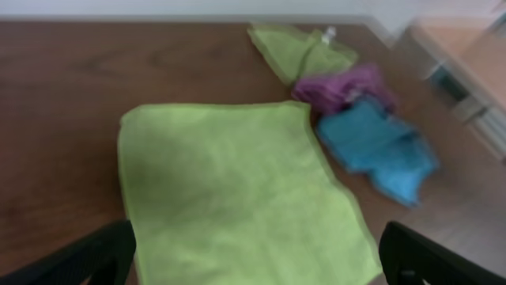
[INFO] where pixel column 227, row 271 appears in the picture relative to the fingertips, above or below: below
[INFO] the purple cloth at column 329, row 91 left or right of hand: right
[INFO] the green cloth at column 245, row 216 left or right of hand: left
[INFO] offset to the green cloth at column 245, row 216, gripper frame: 12 mm left, 153 mm down, 179 mm forward
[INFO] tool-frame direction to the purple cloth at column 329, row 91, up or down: down
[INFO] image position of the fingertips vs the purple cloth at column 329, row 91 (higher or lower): lower
